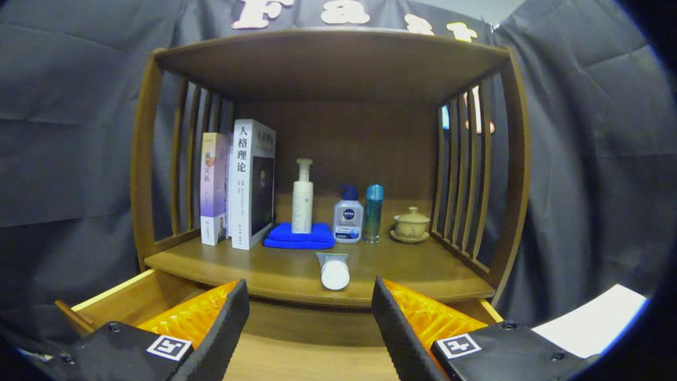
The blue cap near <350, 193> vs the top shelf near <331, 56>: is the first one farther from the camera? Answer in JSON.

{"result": true}

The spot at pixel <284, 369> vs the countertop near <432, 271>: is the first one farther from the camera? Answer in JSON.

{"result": false}

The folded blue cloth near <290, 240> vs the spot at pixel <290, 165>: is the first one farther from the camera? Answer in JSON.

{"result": false}

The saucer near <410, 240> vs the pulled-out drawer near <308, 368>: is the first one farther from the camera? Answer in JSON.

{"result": true}

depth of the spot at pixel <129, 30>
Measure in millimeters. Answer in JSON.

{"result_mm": 566}

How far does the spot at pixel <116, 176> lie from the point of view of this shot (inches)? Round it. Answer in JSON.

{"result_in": 25}

